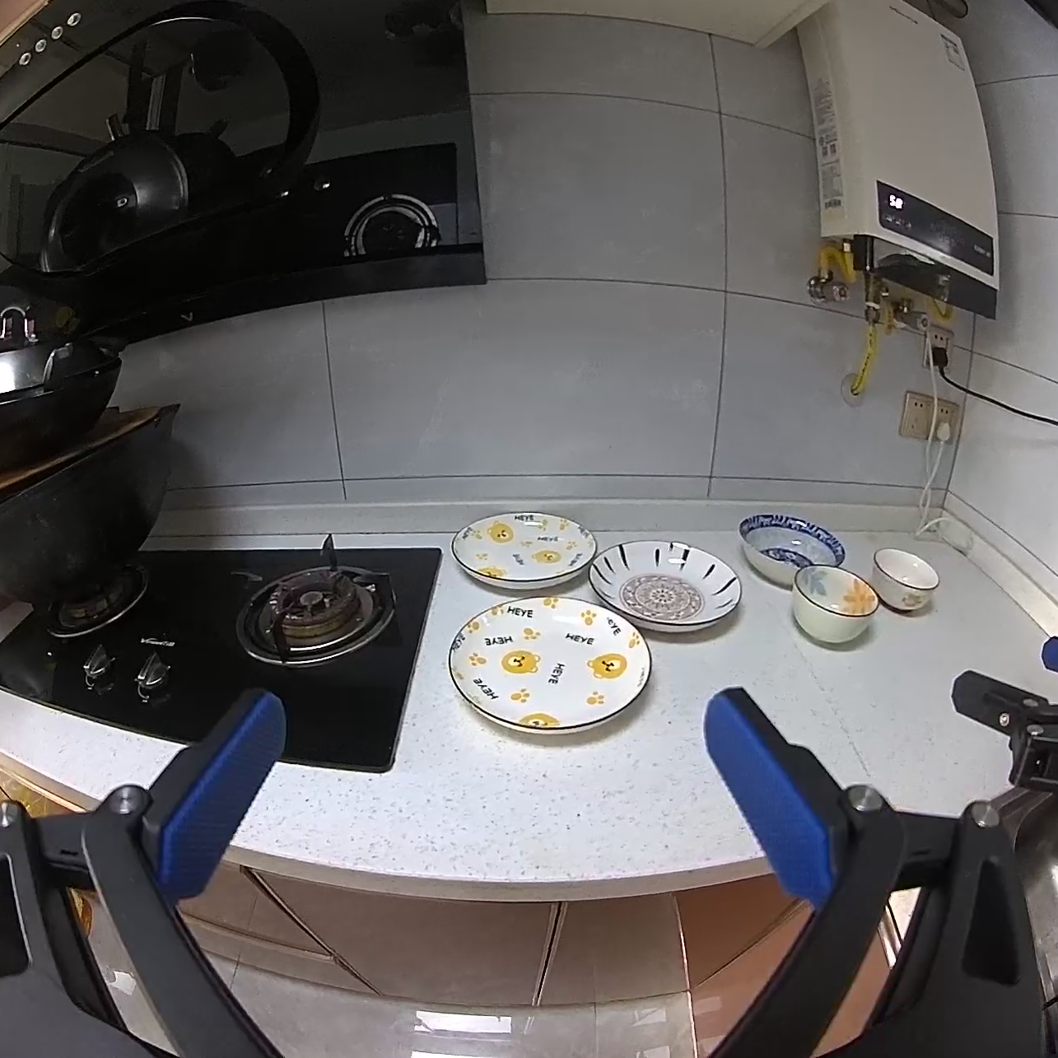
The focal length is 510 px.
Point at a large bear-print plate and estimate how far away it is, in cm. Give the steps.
Position in the image: (549, 665)
Edge pixels: (449, 666), (652, 666)
Size in pixels = 652 - 449 = 203 px
Real size ≈ 20.5 cm
Distance = focal length × real size / size in pixels = 510 × 20.5 / 203 = 51.5 cm
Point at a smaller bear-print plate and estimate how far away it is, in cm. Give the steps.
Position in the image: (524, 548)
Edge pixels: (451, 551), (597, 551)
Size in pixels = 597 - 451 = 146 px
Real size ≈ 20.8 cm
Distance = focal length × real size / size in pixels = 510 × 20.8 / 146 = 72.7 cm
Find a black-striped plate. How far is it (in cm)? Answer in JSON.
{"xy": [664, 585], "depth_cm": 65.1}
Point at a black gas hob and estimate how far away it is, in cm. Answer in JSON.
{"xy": [232, 639], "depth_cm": 56.2}
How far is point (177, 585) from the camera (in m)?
0.67
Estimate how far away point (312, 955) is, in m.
0.52
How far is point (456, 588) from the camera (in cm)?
66.9
